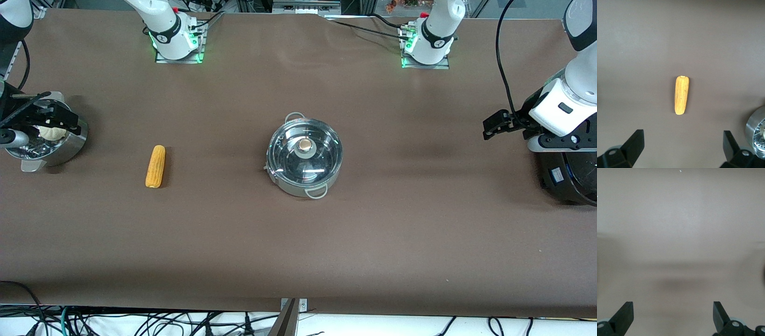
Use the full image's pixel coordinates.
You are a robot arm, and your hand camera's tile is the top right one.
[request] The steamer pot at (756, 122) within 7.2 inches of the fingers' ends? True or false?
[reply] False.
